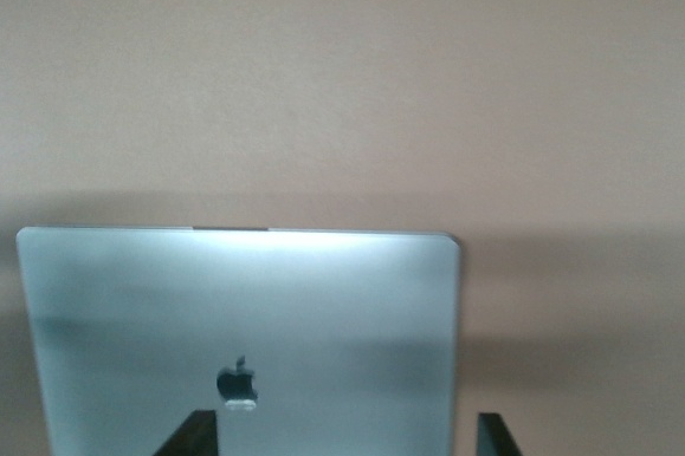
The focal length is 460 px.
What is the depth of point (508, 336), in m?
0.314
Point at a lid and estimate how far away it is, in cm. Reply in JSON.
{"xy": [333, 329], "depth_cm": 31.6}
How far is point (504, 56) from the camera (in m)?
0.285
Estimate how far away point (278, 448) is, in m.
0.336
